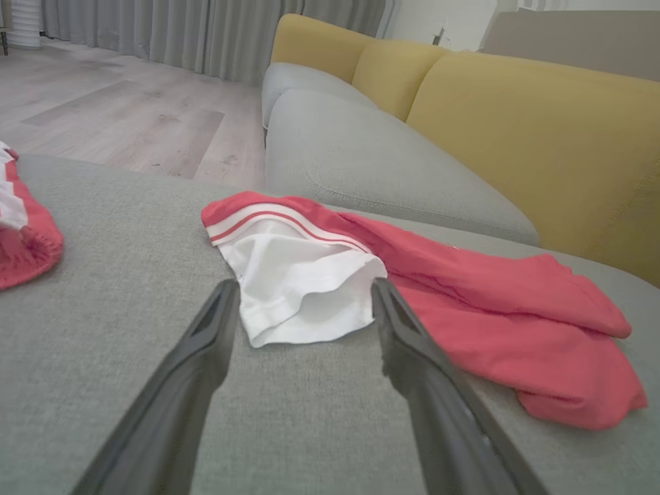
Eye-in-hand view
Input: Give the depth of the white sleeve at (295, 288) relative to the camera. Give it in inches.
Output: About 9.1 in.
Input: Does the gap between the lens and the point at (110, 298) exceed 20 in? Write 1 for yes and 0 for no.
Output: 0
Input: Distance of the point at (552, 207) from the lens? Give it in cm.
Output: The depth is 79.5 cm.
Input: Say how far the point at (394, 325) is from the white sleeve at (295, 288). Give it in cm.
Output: 15.2 cm or so.
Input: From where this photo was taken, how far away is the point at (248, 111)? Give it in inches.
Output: It's 94.0 in away.
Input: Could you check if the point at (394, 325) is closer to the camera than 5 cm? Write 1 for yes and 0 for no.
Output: 0
